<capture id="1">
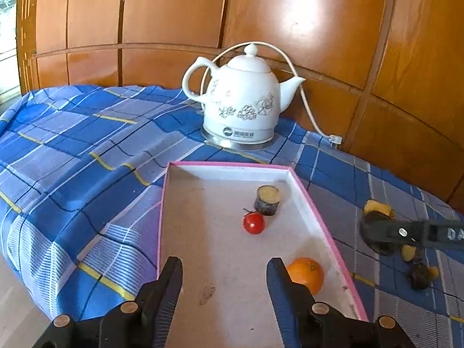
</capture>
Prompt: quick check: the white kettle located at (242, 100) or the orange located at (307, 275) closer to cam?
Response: the orange

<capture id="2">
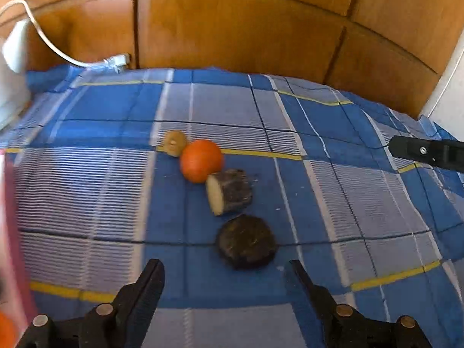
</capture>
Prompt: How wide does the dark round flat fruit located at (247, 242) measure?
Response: 4.3 cm

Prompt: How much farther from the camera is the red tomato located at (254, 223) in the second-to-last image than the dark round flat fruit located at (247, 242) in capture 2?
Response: 10.2 cm

